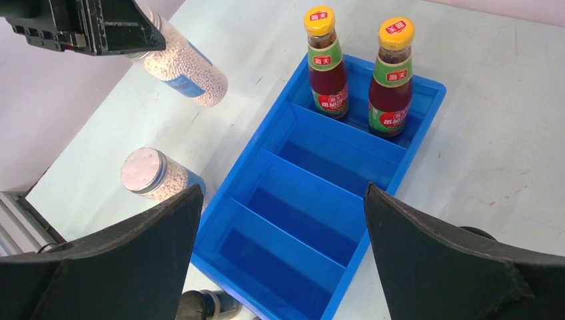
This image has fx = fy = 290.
Could you estimate how far the red sauce bottle at (x=326, y=65) is from the fingertips of the gripper?
A. 240 millimeters B. 118 millimeters C. 489 millimeters D. 58 millimeters
A.

Could you estimate how far the blue tray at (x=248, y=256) is from the fingertips of the gripper?
A. 301 millimeters B. 577 millimeters C. 2124 millimeters D. 1107 millimeters
A.

Could you estimate how far the grey-lidded jar at (x=177, y=65) is from the fingertips of the gripper?
A. 162 millimeters B. 106 millimeters C. 248 millimeters
C.

